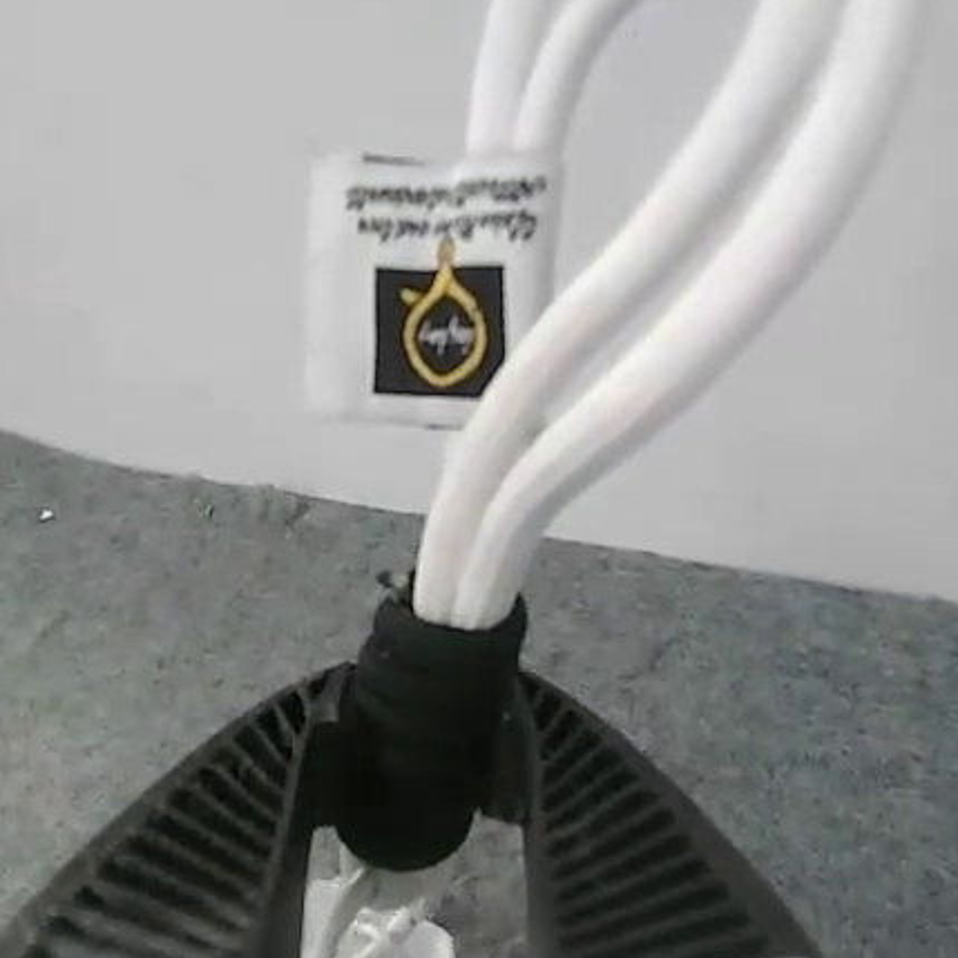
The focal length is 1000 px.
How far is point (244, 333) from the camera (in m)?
0.516
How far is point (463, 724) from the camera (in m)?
0.118
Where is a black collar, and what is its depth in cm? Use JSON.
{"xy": [414, 764], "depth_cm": 11.9}
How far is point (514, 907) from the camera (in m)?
0.368
